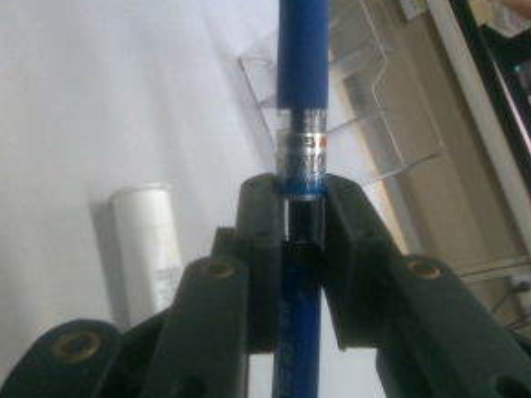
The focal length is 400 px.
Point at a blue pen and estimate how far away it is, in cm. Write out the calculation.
Location: (307, 219)
Opposite edges: (277, 178), (323, 179)
Size in pixels = √((323 − 277)² + (179 − 178)²) = 46 px
Actual size ≈ 1.1 cm
Distance = focal length × actual size ÷ size in pixels = 400 × 1.1 ÷ 46 = 9.6 cm
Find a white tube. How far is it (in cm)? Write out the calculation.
Location: (143, 201)
Opposite edges: (124, 257), (178, 249)
Size in pixels = √((178 − 124)² + (257 − 249)²) = 55 px
Actual size ≈ 2.2 cm
Distance = focal length × actual size ÷ size in pixels = 400 × 2.2 ÷ 55 = 16.0 cm
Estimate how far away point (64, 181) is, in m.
0.164
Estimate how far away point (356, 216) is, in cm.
8.1
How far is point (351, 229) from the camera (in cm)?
7.5
